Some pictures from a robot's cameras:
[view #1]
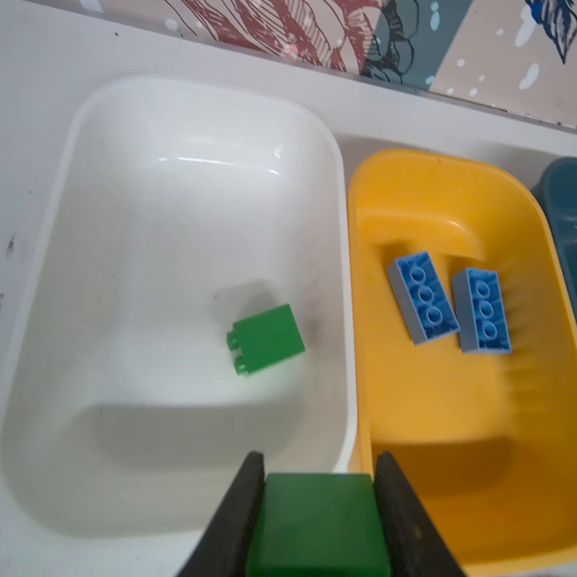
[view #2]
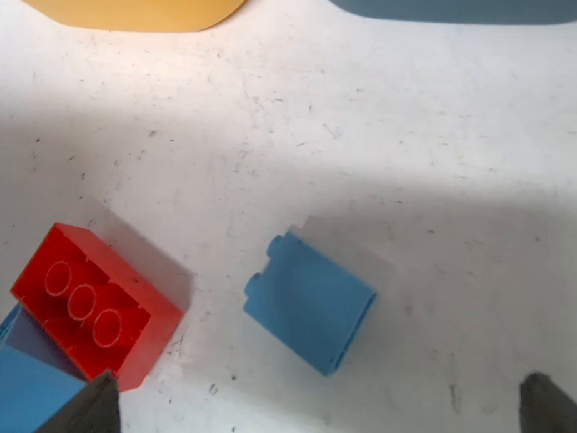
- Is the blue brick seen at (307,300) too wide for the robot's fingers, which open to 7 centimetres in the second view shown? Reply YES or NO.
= NO
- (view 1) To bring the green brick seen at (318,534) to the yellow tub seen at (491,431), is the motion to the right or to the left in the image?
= right
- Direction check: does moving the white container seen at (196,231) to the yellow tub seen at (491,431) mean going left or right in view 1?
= right
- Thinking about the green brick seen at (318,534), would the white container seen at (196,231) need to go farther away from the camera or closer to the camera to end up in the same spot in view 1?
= closer
